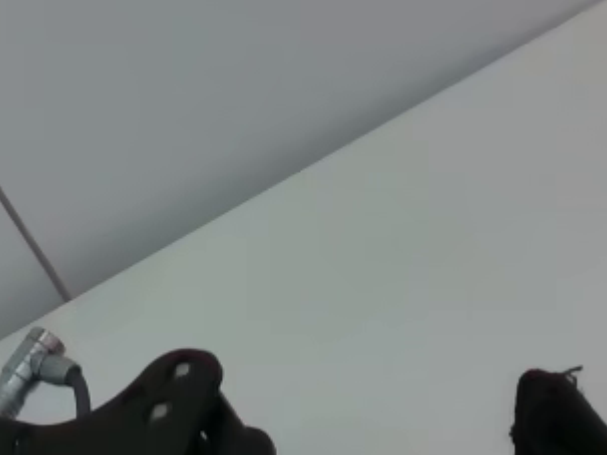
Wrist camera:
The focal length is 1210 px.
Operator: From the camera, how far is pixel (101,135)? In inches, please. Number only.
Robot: 24.6
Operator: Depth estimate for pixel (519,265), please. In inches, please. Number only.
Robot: 22.0
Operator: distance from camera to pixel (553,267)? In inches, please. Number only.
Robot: 21.7
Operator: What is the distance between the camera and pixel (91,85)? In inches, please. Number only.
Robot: 23.9
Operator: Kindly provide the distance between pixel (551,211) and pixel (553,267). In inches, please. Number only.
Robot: 1.6
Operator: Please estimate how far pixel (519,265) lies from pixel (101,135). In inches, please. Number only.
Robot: 8.7
